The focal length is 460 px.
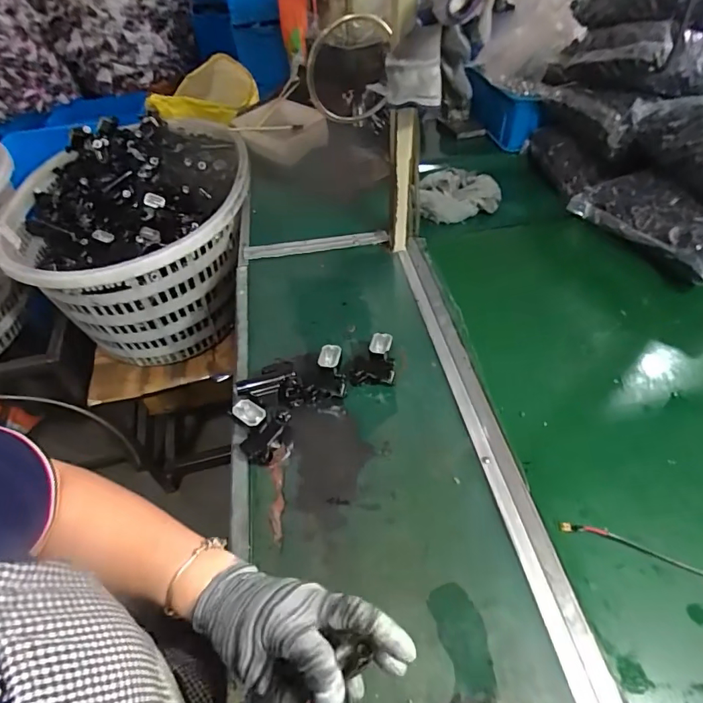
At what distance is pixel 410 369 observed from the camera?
2.045 feet

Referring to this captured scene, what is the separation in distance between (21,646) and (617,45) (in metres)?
1.116

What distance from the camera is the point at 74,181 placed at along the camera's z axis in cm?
104.3

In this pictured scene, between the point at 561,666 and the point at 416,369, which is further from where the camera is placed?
the point at 416,369

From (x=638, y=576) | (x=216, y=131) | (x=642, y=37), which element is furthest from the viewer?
(x=216, y=131)

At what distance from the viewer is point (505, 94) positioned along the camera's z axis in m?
1.025

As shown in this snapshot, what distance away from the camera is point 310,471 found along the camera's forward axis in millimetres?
523

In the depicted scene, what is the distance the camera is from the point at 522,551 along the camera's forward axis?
451mm

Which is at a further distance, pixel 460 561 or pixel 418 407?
pixel 418 407

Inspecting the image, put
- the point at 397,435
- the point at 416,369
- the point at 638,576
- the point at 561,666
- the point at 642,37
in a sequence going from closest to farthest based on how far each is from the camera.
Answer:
the point at 561,666 → the point at 638,576 → the point at 397,435 → the point at 416,369 → the point at 642,37

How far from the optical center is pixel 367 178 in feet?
3.312

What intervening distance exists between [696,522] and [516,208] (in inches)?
24.55

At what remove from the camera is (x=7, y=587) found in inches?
8.59

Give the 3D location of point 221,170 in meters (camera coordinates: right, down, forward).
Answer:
(-0.310, -0.431, 1.083)

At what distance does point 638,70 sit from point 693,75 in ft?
0.311

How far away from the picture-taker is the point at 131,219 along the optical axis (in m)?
0.999

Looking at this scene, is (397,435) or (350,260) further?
(350,260)

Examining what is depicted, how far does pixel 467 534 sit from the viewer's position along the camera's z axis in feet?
1.551

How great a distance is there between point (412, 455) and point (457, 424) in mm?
74

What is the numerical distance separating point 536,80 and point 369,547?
0.997 meters

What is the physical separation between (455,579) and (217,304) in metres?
0.726

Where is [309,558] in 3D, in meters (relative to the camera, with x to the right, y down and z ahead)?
(-0.043, 0.210, 0.462)

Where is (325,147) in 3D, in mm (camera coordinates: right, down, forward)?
(-59, -455, 1018)
